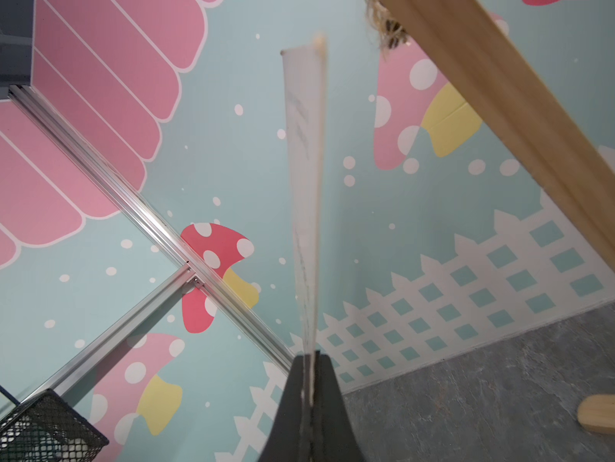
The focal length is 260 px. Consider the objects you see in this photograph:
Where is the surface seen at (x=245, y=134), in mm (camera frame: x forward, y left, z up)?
(437, 105, 154)

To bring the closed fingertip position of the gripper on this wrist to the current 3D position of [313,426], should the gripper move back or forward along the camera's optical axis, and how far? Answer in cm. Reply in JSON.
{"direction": "back", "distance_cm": 3.1}

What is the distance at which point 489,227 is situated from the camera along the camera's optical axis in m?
0.373

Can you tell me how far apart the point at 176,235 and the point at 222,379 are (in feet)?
1.039

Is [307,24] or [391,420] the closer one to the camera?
[307,24]

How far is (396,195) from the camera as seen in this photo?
0.397 metres

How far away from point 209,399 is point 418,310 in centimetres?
43.5

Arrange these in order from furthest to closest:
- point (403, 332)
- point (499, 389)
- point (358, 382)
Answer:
point (358, 382) → point (403, 332) → point (499, 389)

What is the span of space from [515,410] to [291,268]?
38.4cm

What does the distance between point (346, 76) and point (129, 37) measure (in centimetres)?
37.8

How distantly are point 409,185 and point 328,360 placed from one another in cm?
34.4

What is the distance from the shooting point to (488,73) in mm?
127

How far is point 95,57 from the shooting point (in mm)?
468

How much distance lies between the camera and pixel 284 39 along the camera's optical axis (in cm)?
35.4

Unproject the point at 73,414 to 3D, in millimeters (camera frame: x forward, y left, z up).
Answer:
(272, 240, -176)

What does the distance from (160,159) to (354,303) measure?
47.9 cm

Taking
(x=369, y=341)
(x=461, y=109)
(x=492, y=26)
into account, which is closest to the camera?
(x=492, y=26)

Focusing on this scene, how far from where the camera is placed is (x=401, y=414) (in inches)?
17.13

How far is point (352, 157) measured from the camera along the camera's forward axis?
39.4 cm

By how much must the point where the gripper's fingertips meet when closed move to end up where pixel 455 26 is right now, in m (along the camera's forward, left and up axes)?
(0.026, -0.071, 0.141)

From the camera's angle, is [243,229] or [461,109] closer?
[461,109]

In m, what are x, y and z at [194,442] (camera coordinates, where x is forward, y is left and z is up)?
(0.470, 0.201, -0.352)

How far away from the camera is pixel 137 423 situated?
435mm

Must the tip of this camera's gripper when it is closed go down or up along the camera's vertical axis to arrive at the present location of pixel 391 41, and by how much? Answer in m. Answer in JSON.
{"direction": "up", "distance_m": 0.156}

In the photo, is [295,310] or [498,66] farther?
[295,310]

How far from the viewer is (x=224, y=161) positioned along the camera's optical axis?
47.6 cm

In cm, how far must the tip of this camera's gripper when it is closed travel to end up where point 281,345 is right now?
59.2
